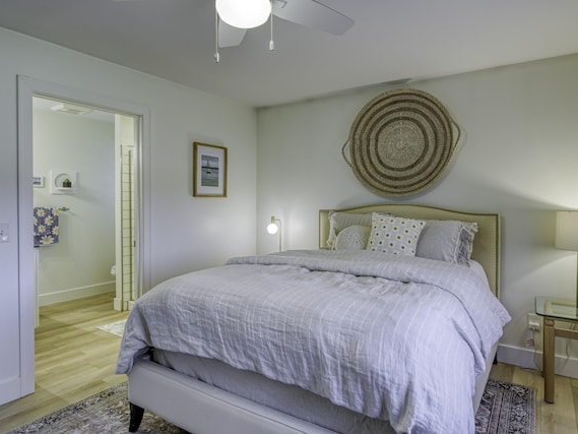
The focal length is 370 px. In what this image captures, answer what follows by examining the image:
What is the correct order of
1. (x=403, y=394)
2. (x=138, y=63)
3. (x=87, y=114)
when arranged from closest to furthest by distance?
(x=403, y=394) → (x=138, y=63) → (x=87, y=114)

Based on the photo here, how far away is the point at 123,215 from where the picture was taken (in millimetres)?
4310

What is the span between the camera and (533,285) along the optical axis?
9.19ft

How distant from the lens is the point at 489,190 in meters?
2.98

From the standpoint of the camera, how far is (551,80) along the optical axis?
8.90ft

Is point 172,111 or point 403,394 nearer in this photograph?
point 403,394

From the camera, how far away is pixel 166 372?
1874mm

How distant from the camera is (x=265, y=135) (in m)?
4.37

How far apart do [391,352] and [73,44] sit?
2833mm

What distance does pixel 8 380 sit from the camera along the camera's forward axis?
7.88 ft

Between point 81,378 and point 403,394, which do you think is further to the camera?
point 81,378

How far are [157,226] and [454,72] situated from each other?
288cm

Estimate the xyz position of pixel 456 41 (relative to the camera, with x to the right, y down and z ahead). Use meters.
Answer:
(1.12, -1.18, 2.45)

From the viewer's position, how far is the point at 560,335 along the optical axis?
2.37 m

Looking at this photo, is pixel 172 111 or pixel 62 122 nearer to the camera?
pixel 172 111

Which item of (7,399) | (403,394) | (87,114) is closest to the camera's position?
(403,394)

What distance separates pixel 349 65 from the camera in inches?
114

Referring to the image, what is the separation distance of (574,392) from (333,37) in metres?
2.86

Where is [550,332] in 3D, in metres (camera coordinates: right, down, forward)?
(1.66, 0.74, 2.31)

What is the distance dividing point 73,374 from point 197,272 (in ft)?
4.77

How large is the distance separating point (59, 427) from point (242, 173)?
9.31 ft

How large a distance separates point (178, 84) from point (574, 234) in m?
3.37

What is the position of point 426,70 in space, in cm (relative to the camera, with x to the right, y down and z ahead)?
(113, -120, 301)
